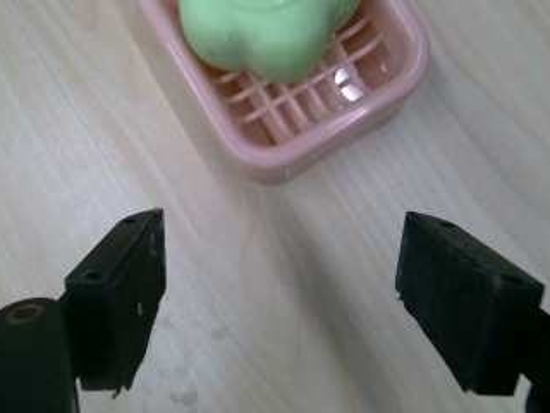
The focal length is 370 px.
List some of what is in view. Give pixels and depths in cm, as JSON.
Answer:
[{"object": "pink slatted soap dish", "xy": [311, 129], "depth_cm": 13.5}, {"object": "green flower-shaped soap", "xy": [268, 28], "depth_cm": 11.9}]

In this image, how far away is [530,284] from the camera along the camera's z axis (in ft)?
0.22

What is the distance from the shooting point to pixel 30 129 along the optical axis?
0.557ft

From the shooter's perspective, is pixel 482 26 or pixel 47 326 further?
pixel 482 26

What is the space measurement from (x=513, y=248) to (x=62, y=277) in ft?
0.65

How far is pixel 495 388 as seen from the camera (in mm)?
73

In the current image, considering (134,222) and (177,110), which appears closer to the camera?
(134,222)

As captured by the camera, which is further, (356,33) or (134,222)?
(356,33)

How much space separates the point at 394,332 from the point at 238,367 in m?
0.07

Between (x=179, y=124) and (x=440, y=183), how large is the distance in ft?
0.39

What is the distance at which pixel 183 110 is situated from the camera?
0.17 metres

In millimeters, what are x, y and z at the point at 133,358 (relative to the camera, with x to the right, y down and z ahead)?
(-29, 31, 73)

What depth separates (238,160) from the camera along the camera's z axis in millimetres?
137

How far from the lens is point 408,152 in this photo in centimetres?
16.7

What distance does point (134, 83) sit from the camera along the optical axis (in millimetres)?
170

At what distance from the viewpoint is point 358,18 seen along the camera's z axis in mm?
152

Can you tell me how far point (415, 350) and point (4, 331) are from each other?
152mm

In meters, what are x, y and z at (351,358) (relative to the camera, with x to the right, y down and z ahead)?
(0.032, 0.065, 0.162)
